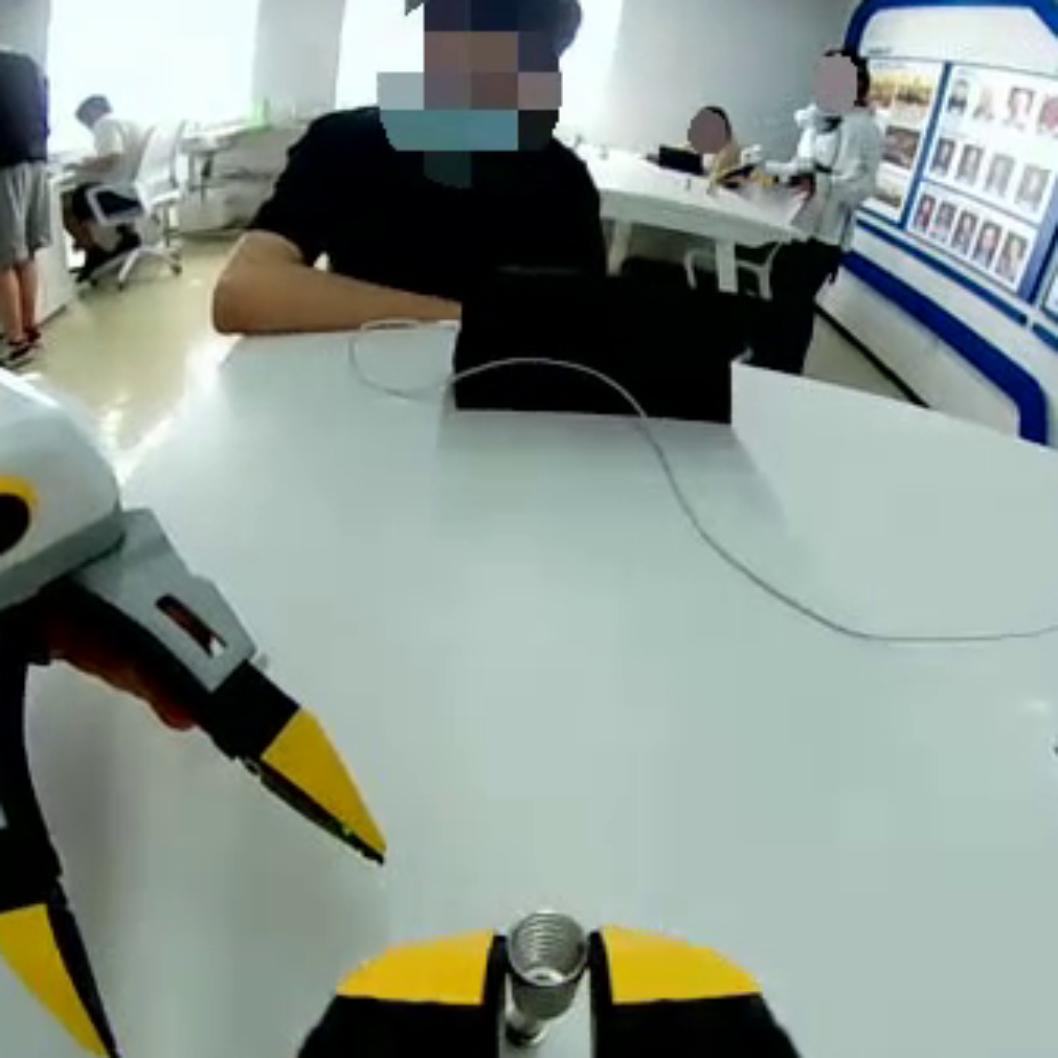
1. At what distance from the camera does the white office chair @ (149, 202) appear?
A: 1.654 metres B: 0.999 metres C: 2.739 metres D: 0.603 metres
C
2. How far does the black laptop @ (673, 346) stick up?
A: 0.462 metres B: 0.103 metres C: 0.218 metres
B
